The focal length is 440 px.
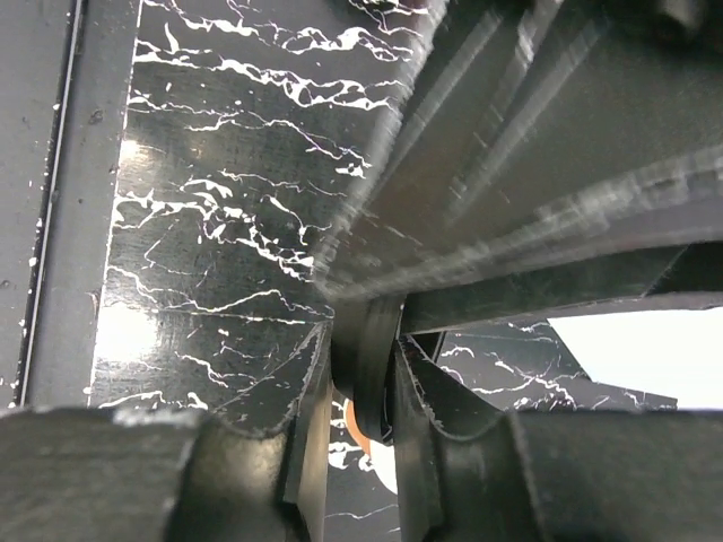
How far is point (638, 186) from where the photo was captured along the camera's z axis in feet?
0.206

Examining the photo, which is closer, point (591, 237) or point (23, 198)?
point (591, 237)

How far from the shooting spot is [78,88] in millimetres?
327

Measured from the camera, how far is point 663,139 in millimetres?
65

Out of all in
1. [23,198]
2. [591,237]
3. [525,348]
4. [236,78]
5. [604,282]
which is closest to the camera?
[591,237]

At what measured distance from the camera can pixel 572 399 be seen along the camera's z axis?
52.3cm

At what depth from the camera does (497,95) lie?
0.084 metres

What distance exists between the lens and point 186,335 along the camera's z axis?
13.81 inches

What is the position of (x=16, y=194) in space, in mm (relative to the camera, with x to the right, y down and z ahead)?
(-244, -57, 306)

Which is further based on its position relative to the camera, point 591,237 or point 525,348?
point 525,348

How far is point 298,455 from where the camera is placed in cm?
7.8

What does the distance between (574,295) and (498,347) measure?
0.407 meters

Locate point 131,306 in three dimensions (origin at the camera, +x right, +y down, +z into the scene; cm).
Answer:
(-17.9, 2.3, 33.5)

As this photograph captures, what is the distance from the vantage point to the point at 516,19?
83 mm

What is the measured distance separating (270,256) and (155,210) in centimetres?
9.7

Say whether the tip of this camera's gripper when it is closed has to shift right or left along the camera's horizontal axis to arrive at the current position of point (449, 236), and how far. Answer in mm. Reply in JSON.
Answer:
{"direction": "right", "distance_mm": 18}

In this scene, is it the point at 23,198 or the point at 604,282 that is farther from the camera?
the point at 23,198

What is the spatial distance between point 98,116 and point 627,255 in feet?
1.221

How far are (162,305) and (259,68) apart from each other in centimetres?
21.7

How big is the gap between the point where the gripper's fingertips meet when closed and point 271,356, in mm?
247

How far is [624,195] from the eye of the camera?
6.4 centimetres

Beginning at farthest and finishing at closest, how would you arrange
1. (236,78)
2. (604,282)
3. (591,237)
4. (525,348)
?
1. (525,348)
2. (236,78)
3. (604,282)
4. (591,237)

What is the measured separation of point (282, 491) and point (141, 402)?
320mm

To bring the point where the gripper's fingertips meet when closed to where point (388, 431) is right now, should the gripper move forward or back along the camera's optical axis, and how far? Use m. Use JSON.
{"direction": "back", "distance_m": 0.025}

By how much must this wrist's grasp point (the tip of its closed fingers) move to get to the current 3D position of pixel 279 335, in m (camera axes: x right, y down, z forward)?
(-0.073, 0.032, 0.232)

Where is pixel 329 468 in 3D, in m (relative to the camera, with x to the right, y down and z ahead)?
(-0.033, 0.173, 0.396)
